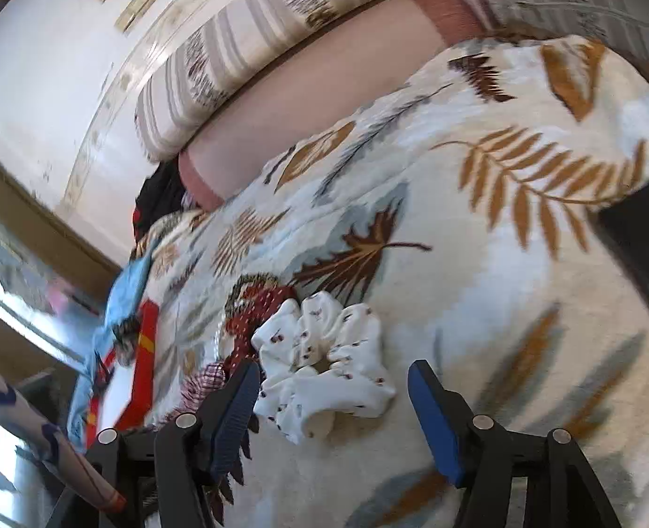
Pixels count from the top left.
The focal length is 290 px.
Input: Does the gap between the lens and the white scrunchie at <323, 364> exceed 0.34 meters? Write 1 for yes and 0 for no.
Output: 0
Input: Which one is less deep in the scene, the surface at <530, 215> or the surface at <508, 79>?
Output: That's the surface at <530, 215>.
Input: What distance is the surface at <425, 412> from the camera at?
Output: Roughly 0.09 meters from the viewpoint.
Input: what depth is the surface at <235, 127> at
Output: Looks like 0.57 meters.
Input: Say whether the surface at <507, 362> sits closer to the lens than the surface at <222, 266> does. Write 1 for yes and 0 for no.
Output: 1
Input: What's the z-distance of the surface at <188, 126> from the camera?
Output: It's 0.54 meters away.
